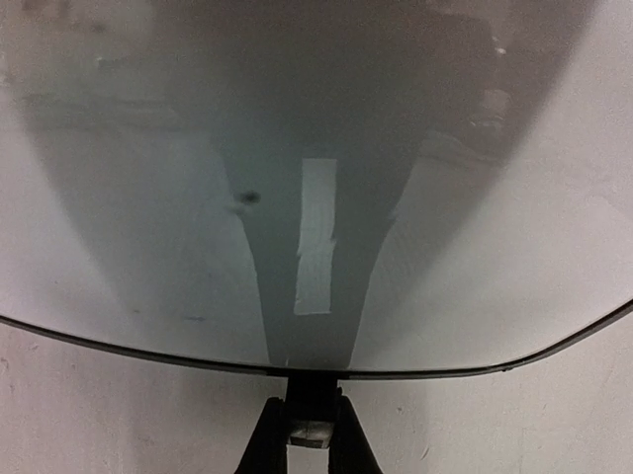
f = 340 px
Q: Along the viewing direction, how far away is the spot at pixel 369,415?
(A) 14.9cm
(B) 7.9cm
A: B
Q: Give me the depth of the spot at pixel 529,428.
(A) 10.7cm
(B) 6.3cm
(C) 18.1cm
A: A
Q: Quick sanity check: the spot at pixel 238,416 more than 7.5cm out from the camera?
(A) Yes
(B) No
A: A
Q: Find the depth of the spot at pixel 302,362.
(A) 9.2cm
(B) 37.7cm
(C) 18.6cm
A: A
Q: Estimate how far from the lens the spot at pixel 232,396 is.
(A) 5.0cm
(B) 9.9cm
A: B
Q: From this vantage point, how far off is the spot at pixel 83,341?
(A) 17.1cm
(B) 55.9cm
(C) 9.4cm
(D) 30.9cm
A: C
